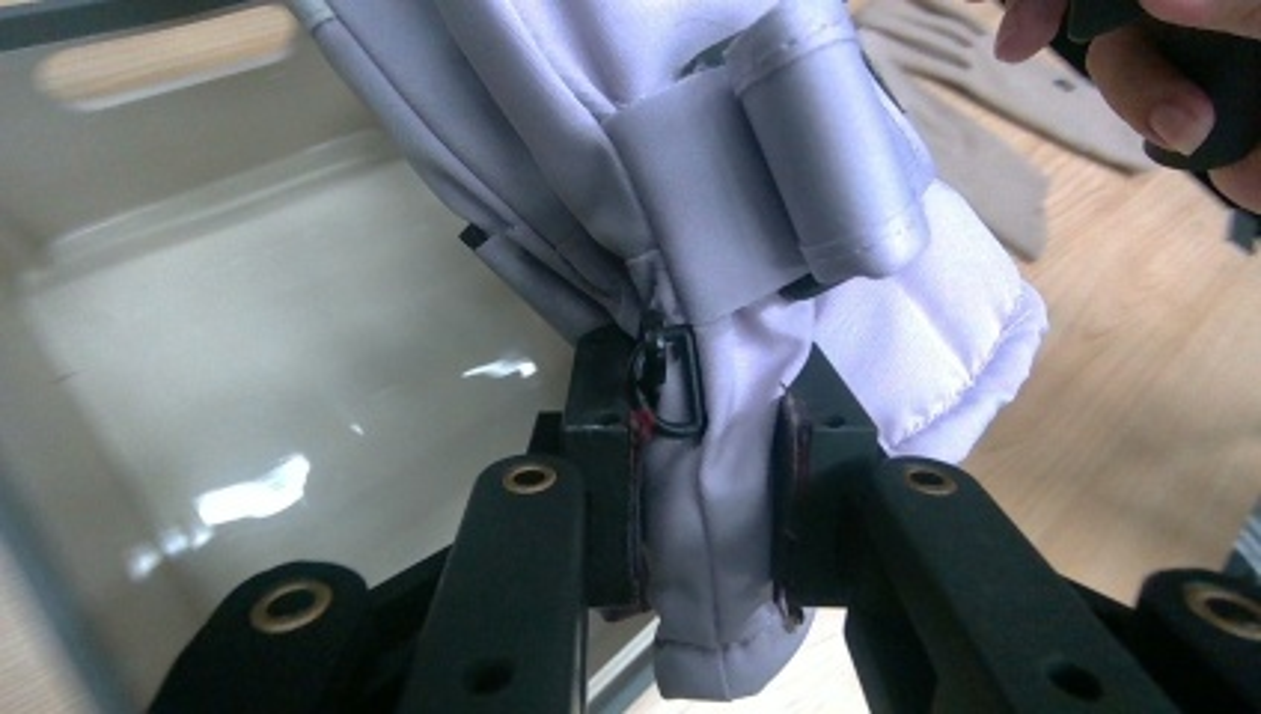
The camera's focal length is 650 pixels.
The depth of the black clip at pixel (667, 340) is 8.3 centimeters.
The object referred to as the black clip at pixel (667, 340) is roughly 1.6 centimeters long.
